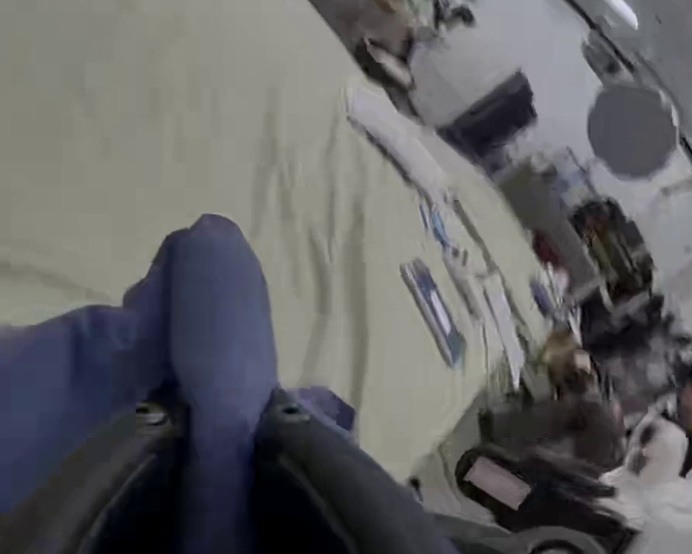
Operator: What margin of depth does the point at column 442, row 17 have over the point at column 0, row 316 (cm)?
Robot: ~342.4cm
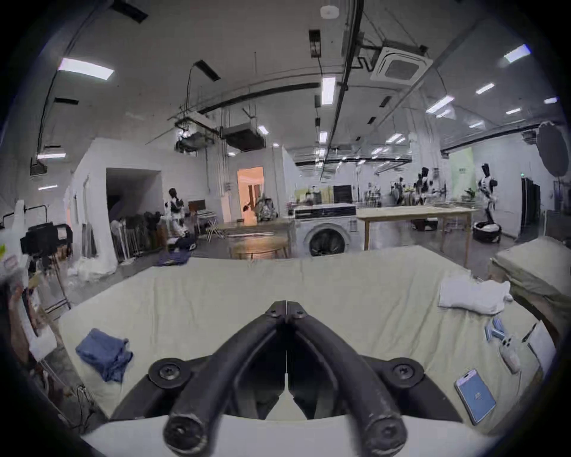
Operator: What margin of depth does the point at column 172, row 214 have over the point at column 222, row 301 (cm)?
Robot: ~280.7cm
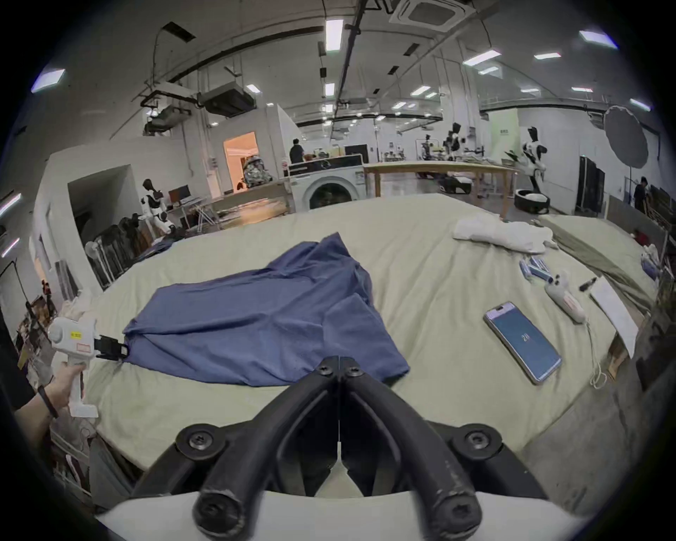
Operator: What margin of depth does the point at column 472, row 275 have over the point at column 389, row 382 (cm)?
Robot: ~13.9cm
